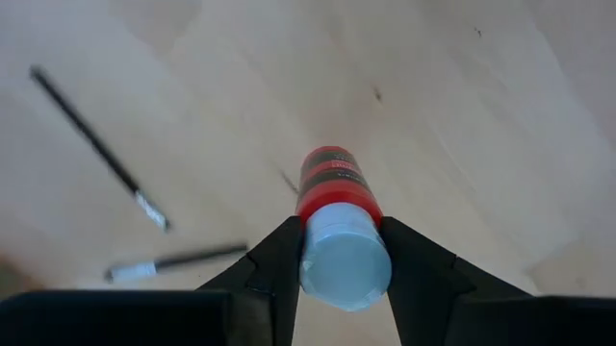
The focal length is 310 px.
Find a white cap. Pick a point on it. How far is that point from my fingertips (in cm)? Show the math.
Where the fingertips would meet: pixel (339, 230), depth ~ 11.0 cm
White cap: pixel (345, 268), depth ~ 8.7 cm
Ahead = object depth - fingertip depth = 8.7 - 11.0 = -2.3 cm
Right of the fingertips ~ -0.1 cm
Down from the fingertips ~ 0.7 cm
Distance = sqrt(ahead**2 + right**2 + down**2) = sqrt((-2.3)**2 + (-0.1)**2 + 0.7**2) = 2.4 cm
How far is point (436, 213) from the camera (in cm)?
23.6
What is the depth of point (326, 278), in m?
0.09
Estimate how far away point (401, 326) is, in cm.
8.4
